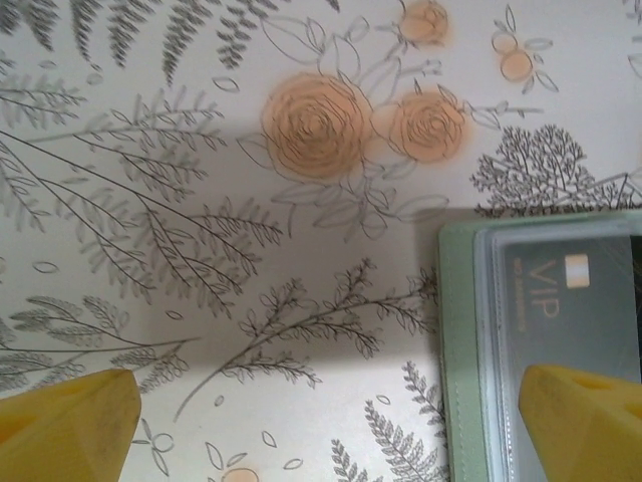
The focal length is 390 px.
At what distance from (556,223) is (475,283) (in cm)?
3.6

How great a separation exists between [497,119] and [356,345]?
0.326 ft

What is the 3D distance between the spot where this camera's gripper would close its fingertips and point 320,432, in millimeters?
56

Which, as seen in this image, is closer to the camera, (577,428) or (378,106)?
(577,428)

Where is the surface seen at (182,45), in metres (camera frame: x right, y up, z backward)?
(-0.052, 0.071, -0.141)

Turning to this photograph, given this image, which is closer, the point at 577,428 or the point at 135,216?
the point at 577,428

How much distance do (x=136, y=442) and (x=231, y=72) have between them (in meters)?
0.135

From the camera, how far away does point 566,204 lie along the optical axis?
14.7 cm

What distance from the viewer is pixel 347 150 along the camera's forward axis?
0.469ft

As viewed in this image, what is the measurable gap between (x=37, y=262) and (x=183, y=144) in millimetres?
65

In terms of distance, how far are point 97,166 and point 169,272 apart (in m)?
0.045

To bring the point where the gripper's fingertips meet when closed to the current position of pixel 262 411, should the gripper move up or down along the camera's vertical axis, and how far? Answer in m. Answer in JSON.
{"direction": "down", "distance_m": 0.025}

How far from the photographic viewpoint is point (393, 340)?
141mm

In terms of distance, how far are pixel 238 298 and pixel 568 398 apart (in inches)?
3.97

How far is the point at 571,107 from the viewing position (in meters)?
0.149

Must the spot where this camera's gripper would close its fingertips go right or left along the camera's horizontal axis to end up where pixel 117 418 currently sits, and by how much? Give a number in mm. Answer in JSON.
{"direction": "left", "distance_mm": 47}

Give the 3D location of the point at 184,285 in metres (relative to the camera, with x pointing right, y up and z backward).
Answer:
(-0.050, -0.016, -0.138)

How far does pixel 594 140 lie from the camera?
0.149 meters

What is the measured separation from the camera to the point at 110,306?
136mm

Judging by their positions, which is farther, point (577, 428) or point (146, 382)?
point (146, 382)

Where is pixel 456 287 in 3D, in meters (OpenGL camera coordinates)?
(0.046, -0.016, -0.135)

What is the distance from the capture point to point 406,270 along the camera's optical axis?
14.2 cm

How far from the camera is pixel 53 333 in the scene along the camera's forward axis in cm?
13.4

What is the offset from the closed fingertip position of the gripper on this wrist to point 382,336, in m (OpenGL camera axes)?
(0.019, 0.000, -0.047)

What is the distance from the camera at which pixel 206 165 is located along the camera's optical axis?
140mm
